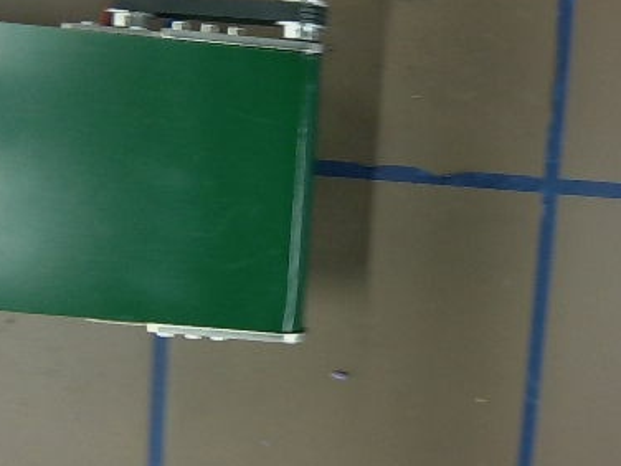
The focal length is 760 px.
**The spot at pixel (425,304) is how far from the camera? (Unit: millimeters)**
485

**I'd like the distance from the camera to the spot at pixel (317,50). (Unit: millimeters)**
400

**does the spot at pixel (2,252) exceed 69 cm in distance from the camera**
no

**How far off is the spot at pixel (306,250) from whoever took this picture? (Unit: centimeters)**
41.9

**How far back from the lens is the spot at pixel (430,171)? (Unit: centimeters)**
47.2

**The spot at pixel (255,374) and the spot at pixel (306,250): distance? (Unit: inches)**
4.6

